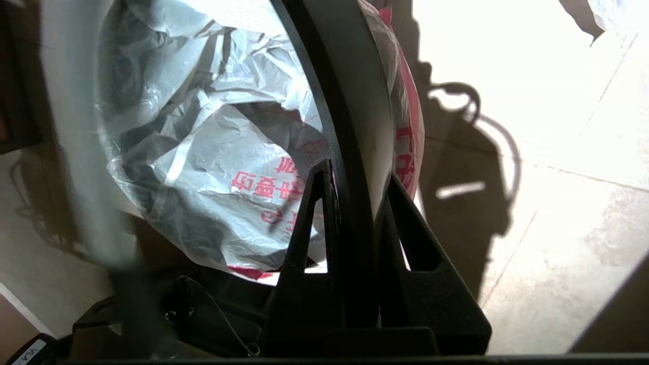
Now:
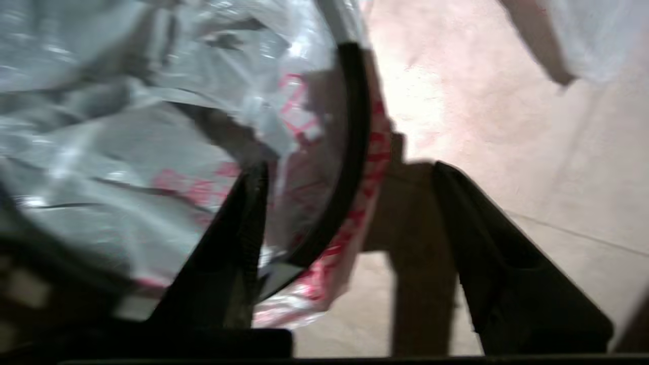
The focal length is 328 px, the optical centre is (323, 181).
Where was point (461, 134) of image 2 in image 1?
[487, 92]
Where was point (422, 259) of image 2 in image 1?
[450, 206]
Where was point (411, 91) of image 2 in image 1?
[437, 54]
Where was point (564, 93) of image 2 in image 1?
[594, 43]
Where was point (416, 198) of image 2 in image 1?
[444, 153]
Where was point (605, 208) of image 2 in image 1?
[631, 154]
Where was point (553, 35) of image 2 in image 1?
out of view
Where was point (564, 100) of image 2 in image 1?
[594, 50]
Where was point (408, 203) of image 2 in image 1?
[437, 158]
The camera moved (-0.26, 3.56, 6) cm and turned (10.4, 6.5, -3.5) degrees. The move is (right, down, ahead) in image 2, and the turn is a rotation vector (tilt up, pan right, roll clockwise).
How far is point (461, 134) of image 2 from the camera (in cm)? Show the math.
Same point in image 1: (487, 92)
Lens distortion: small
Corrected for the turn = (487, 92) rotated by (-10.4, -6.5, 3.5) degrees = (442, 164)
Parallax in y = 164 - 134 = 30 px
Pixels from centre = 164 - 181 = -17 px
Depth = (focal length * move down - pixels from centre * move ahead) / parallax = (328 * 3.56 - (-17) * 6) / 30 = (1167.68 - (-102)) / 30 = 1269.68 / 30 = 42.3 cm
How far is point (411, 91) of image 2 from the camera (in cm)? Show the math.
Same point in image 1: (437, 54)
Lens distortion: small
Corrected for the turn = (437, 54) rotated by (-10.4, -6.5, 3.5) degrees = (397, 127)
Parallax in y = 127 - 91 = 36 px
Pixels from centre = 127 - 181 = -54 px
Depth = (focal length * move down - pixels from centre * move ahead) / parallax = (328 * 3.56 - (-54) * 6) / 36 = (1167.68 - (-324)) / 36 = 1491.68 / 36 = 41.4 cm
